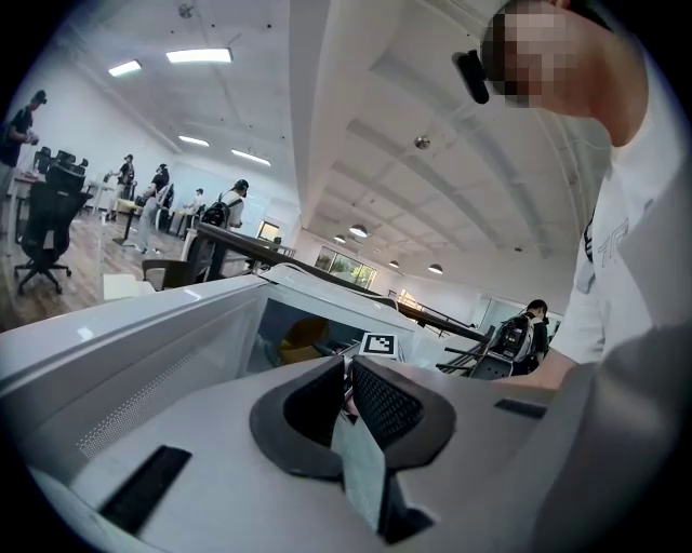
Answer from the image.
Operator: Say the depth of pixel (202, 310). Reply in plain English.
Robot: 0.3 feet, roughly.
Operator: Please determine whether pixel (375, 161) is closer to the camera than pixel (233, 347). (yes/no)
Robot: no
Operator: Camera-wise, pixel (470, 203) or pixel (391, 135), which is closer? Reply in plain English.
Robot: Going with pixel (391, 135).
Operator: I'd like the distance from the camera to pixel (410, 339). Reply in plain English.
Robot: 1.2 feet.
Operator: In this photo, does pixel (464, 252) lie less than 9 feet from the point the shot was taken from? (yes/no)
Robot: no
